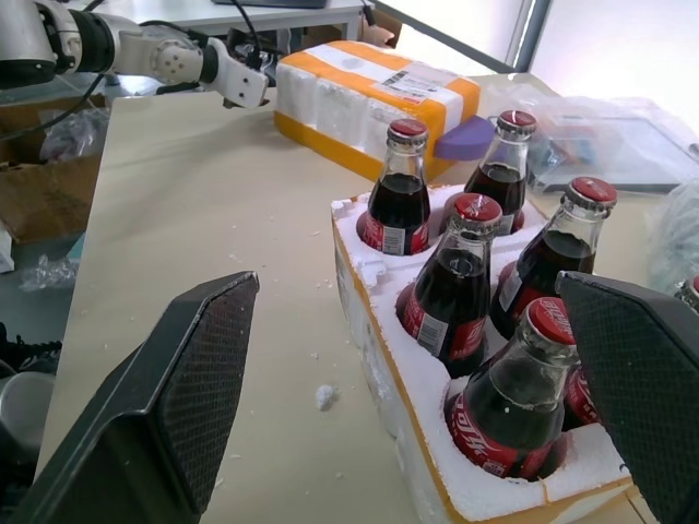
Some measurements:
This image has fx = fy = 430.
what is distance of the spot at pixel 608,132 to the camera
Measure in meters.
0.580 meters
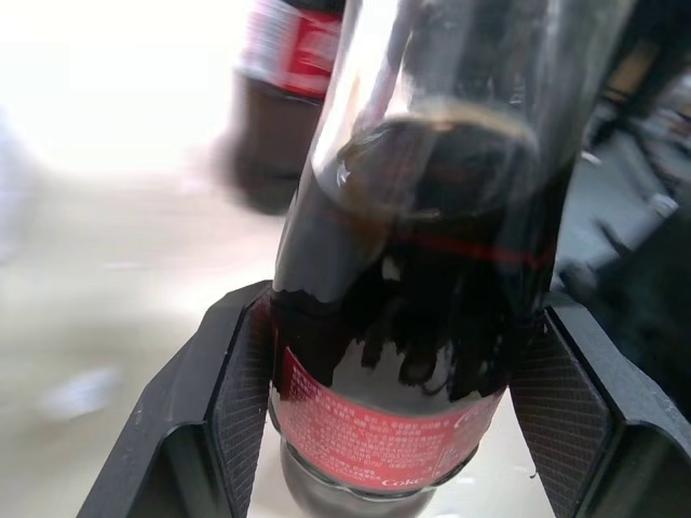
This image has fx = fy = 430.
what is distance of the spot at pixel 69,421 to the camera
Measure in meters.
0.138 meters
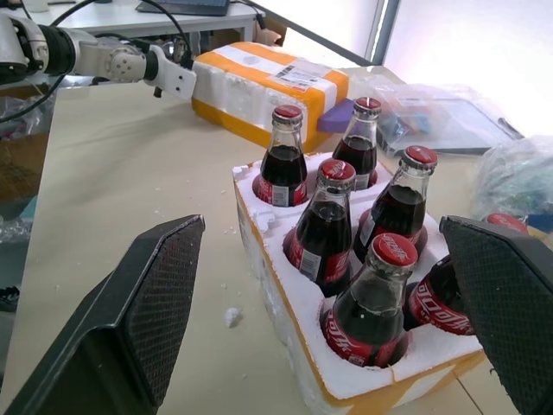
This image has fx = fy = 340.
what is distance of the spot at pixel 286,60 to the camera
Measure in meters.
0.617 meters
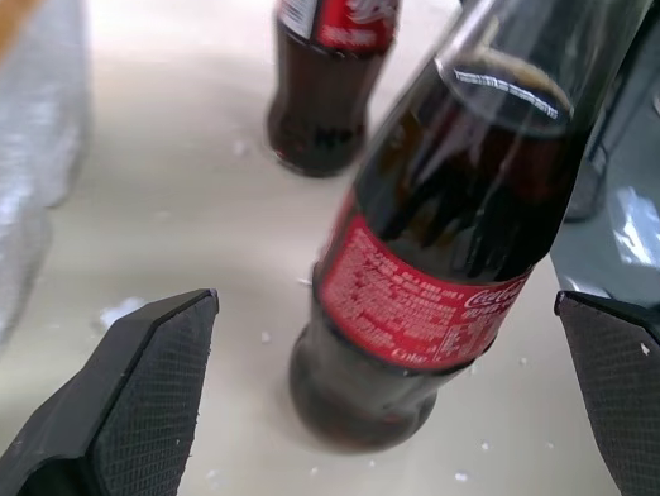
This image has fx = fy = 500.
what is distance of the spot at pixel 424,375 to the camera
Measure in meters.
0.125 meters
